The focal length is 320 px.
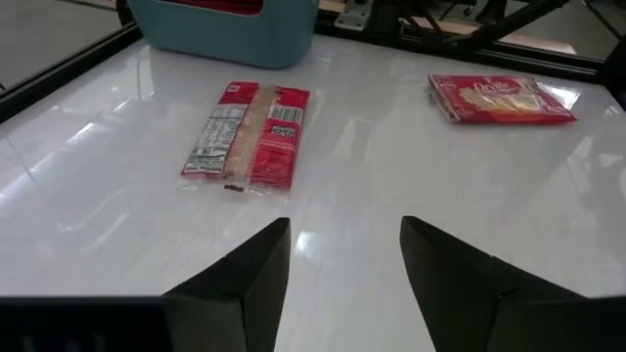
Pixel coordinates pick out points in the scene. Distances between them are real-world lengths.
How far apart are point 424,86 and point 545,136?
6.41 inches

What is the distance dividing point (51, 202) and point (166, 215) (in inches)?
3.90

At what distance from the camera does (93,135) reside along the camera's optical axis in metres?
0.33

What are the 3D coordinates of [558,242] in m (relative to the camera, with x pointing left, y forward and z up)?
(-0.215, 0.277, -0.056)

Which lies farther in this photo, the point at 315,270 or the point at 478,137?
the point at 478,137

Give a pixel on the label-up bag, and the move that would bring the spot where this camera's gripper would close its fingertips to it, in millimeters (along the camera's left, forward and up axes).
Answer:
[248, 136], offset (78, 213, 62)

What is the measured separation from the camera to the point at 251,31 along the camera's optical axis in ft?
1.31

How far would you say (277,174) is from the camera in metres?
0.29

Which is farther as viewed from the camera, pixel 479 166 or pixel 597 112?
pixel 597 112

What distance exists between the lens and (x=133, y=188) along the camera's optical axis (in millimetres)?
284

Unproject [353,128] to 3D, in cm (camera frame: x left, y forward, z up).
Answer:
(-4.4, 37.0, 5.9)

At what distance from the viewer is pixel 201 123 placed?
0.35m

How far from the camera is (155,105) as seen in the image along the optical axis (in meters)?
0.37

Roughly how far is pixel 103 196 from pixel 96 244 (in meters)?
0.05

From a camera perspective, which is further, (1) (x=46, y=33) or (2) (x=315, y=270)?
(1) (x=46, y=33)

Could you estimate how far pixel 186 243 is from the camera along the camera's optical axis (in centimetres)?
25.0

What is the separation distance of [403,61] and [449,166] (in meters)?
0.24

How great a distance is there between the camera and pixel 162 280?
0.747 feet
